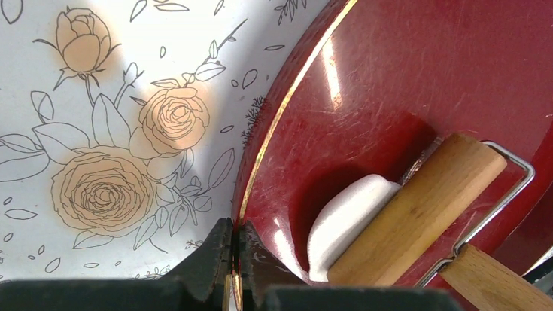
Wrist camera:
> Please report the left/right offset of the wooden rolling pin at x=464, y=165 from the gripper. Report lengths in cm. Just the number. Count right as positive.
+11
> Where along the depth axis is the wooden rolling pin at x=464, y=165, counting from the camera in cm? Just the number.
15
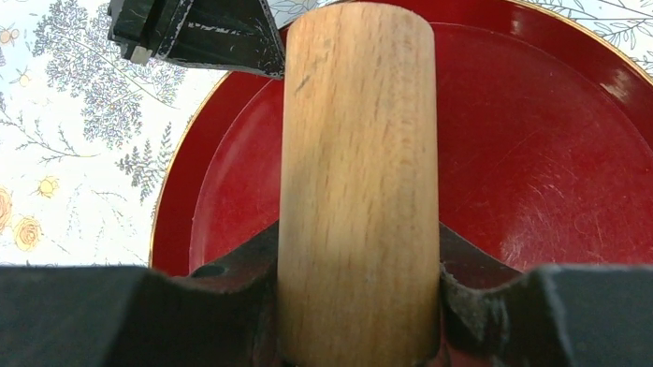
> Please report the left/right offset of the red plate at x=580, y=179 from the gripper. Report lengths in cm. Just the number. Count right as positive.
+12
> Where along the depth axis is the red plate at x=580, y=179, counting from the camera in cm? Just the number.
21
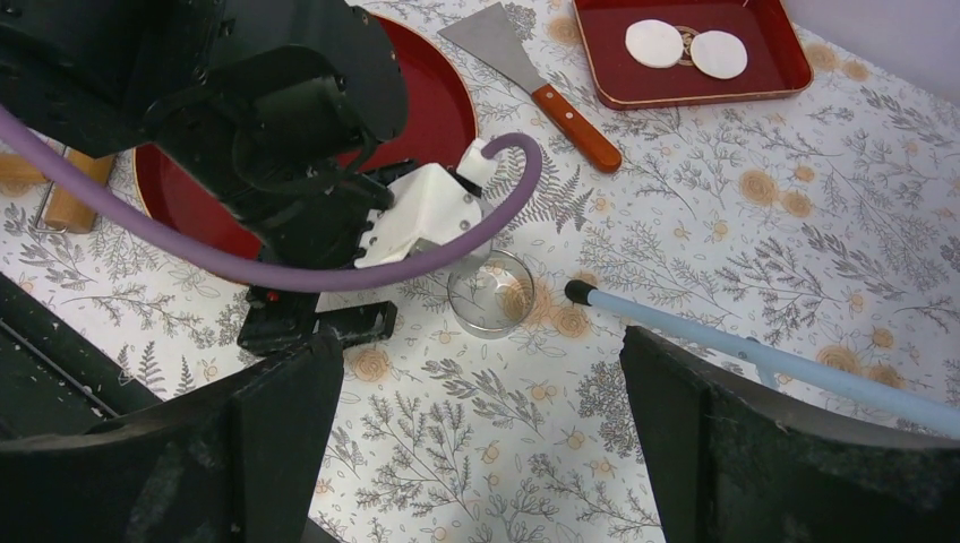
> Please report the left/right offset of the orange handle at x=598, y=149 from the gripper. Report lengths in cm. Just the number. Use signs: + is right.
+11
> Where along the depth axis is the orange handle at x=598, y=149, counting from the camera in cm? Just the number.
46
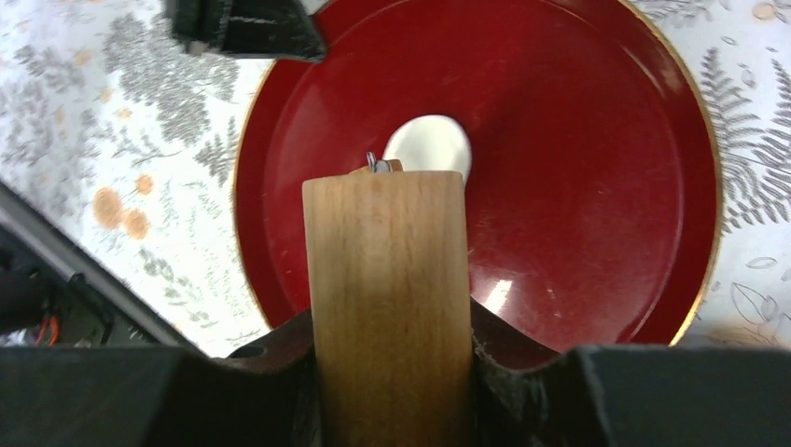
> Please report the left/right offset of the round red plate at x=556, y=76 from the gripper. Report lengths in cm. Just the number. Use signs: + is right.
+9
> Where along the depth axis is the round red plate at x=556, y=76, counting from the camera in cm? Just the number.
24
